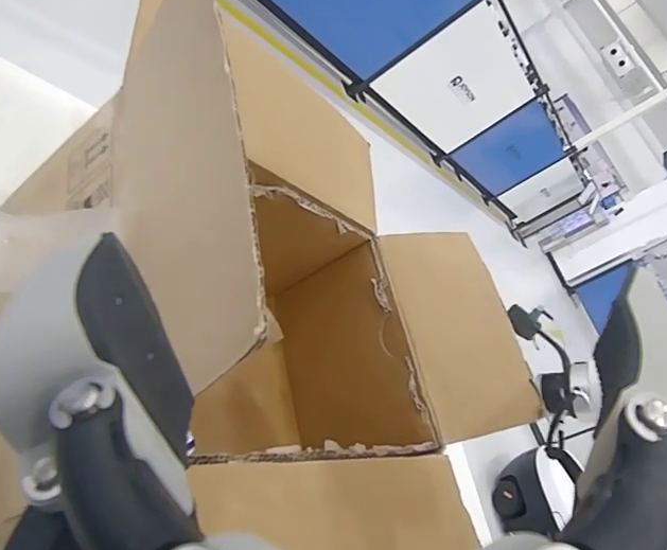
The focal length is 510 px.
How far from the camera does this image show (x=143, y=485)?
78 millimetres

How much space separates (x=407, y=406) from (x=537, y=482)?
6.233 feet

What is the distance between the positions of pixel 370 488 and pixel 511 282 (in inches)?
160.80

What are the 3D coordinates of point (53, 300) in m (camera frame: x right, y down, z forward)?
(-0.048, 0.004, 0.089)

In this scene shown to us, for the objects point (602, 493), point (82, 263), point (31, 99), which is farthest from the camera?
point (31, 99)

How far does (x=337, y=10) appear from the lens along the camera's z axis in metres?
2.482

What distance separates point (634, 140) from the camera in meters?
5.396

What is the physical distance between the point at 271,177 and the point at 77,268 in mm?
356

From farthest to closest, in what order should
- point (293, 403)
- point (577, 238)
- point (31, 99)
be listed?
1. point (577, 238)
2. point (293, 403)
3. point (31, 99)

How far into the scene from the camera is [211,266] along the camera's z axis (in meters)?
0.176

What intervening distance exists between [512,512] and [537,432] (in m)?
0.914

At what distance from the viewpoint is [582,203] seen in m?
4.978

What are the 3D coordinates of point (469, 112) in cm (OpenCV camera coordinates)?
(95.7, -114.4, 346.2)

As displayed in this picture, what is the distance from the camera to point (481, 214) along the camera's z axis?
4.401 meters

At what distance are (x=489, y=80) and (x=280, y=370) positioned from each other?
10.452ft

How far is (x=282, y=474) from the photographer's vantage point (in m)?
0.292

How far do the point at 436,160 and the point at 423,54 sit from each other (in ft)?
3.668

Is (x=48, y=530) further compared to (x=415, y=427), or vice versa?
(x=415, y=427)

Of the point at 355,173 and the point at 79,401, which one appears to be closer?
the point at 79,401

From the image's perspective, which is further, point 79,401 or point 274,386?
point 274,386

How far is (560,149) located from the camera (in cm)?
418.9

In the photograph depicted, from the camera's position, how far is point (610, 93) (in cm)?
536.4

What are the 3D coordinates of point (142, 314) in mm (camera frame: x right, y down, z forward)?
(-40, 8, 110)
